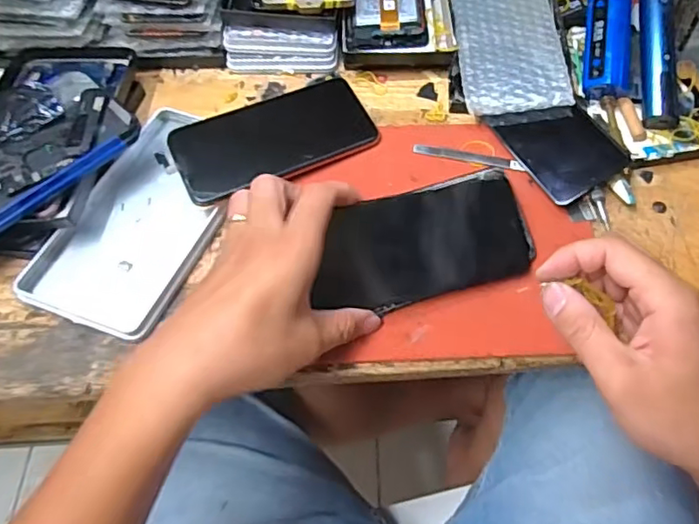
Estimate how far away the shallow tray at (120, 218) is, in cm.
43.8
